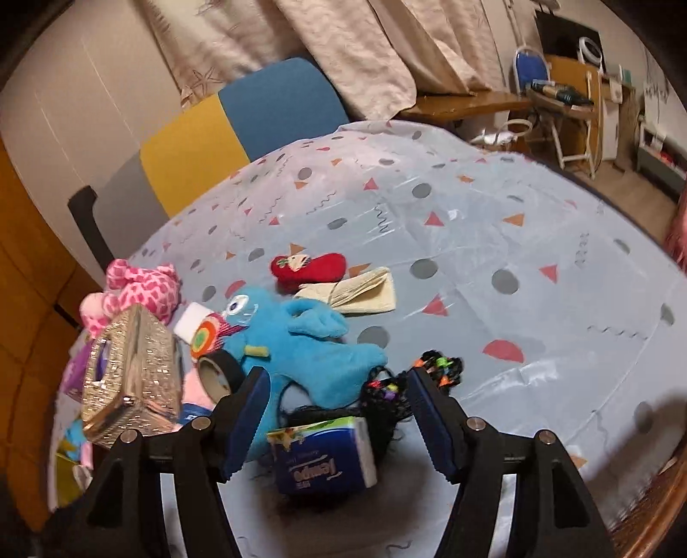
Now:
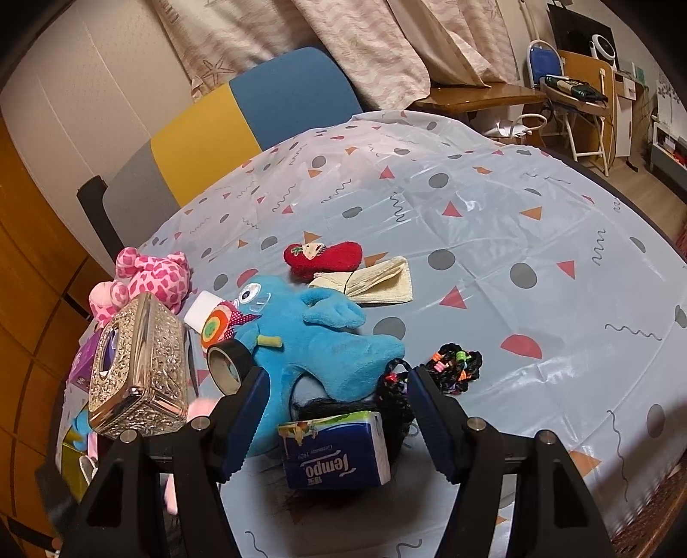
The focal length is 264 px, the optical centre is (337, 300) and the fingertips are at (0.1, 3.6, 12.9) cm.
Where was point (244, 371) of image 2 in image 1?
[233, 379]
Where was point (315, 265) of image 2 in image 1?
[300, 276]
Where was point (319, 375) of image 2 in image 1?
[304, 384]
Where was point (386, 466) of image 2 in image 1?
[372, 470]
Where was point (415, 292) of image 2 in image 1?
[398, 301]
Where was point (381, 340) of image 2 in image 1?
[363, 349]
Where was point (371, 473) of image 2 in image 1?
[356, 476]
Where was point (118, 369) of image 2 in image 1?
[111, 379]
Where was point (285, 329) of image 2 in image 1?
[272, 339]
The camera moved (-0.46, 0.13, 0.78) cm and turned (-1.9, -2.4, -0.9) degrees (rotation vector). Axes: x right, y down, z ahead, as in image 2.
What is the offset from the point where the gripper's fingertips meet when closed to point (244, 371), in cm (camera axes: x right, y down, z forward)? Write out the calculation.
In image 1: (233, 379)
Lens distortion: small
With the camera's turn undone = (233, 379) rotated by (1.9, 2.4, 0.9) degrees = (245, 367)
Disparity in y = 367 - 371 = -4 px, too small to triangulate
Depth by eye ~ 18.4 cm
Right of the camera ~ -7.0 cm
Down from the camera ~ 5.4 cm
Offset = (right, down, depth) - fingertips = (-7.0, 5.4, 18.4) - (0.1, 3.6, 12.9) = (-7.1, 1.8, 5.5) cm
Is that point where the fingertips would close? no
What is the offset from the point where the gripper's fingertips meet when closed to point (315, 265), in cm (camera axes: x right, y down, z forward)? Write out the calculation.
In image 1: (300, 276)
Lens distortion: small
With the camera's turn undone = (300, 276) rotated by (1.9, 2.4, 0.9) degrees = (312, 267)
Disparity in x = 312 - 315 = -3 px, too small to triangulate
Depth by eye ~ 29.5 cm
Right of the camera = (x - centre x) * depth / focal length = (315 - 337) * 29.5 / 264 = -2.5 cm
Down from the camera = (y - centre y) * depth / focal length = (265 - 300) * 29.5 / 264 = -3.9 cm
Offset = (right, down, depth) - fingertips = (-2.5, -3.9, 29.5) - (0.1, 3.6, 12.9) = (-2.6, -7.5, 16.6) cm
Is that point where the fingertips would close? no
